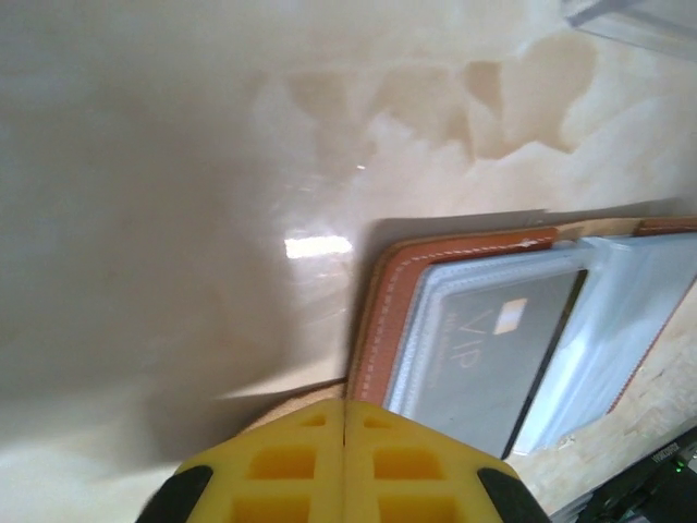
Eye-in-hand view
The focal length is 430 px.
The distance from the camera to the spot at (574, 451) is 254 millimetres.
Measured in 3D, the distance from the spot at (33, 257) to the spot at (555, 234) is 119 millimetres.
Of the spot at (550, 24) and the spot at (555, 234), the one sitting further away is the spot at (555, 234).
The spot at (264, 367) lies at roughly 96 millimetres from the camera.
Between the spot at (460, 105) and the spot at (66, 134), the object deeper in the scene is the spot at (460, 105).
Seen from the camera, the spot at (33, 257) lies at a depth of 63 millimetres.
